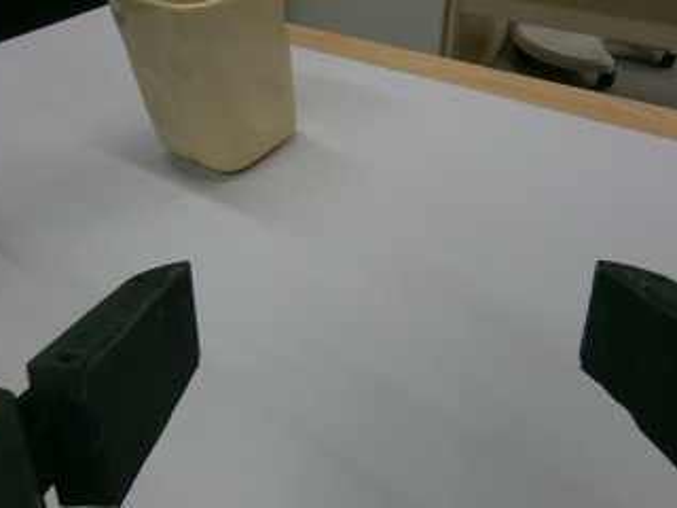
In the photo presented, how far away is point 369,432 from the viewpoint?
18.4 cm

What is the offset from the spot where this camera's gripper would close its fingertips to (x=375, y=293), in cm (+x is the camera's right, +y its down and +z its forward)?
(0.8, 1.4, 12.4)

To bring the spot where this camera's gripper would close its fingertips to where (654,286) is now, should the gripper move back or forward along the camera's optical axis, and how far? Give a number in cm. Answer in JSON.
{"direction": "back", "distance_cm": 3.2}

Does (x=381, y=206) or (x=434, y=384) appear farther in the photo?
(x=381, y=206)

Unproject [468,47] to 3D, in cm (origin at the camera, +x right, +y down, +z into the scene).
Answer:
(42.7, -67.6, 149.0)

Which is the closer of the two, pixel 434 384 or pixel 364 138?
pixel 434 384

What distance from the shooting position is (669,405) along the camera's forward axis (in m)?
0.074

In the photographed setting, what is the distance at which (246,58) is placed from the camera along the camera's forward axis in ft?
0.880

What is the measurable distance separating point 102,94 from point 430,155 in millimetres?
298

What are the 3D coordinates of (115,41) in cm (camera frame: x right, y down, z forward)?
(-24.2, -23.2, 50.2)

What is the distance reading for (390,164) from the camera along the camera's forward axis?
31.7cm

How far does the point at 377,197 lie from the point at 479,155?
8.5cm

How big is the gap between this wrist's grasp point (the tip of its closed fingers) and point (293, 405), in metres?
0.104

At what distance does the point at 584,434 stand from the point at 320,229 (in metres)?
0.166

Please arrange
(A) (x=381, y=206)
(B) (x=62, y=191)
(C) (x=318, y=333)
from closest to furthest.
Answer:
(C) (x=318, y=333) → (A) (x=381, y=206) → (B) (x=62, y=191)

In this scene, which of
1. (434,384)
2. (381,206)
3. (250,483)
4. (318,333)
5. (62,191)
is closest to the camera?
(250,483)

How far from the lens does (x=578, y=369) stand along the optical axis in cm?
20.0

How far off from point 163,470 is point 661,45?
4.609 ft

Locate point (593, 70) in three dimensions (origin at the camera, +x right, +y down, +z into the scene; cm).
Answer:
(87.3, -62.6, 154.2)

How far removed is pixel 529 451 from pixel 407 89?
30.8 centimetres

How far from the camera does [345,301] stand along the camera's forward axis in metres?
0.233

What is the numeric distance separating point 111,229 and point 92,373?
24.3 cm

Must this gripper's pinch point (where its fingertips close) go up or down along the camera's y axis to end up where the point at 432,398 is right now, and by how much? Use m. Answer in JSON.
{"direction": "down", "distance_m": 0.055}

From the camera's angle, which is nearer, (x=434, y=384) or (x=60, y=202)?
(x=434, y=384)

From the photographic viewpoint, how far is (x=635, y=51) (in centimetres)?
171.5

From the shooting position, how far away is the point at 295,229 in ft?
0.894

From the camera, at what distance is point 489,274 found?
242mm
